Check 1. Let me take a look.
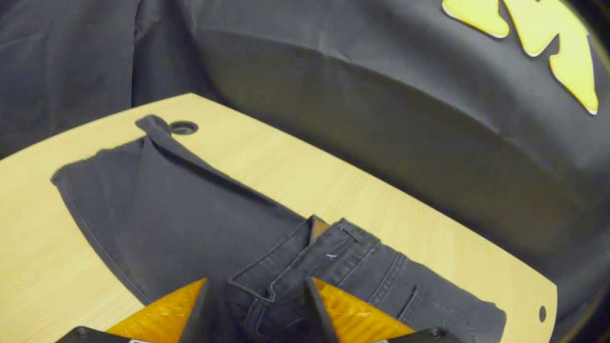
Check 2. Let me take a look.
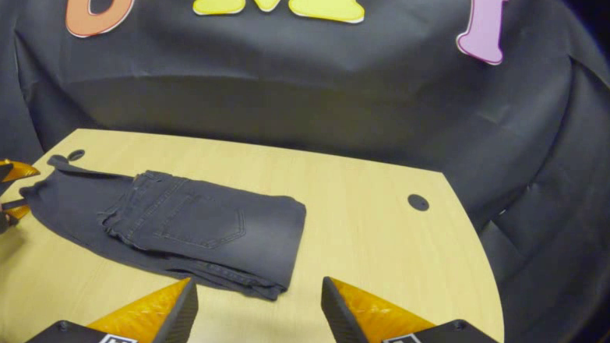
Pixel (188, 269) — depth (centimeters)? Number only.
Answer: 27.9
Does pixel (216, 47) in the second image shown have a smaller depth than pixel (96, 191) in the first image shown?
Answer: no
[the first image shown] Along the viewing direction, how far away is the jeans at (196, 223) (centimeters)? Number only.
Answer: 22.0
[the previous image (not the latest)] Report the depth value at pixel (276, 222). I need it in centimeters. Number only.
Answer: 24.8
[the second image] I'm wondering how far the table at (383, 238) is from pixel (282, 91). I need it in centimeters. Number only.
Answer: 39.8
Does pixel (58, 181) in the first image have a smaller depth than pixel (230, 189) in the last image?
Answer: yes
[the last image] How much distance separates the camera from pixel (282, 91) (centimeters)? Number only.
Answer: 52.5
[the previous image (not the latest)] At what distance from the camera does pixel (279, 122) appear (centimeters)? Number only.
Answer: 49.6
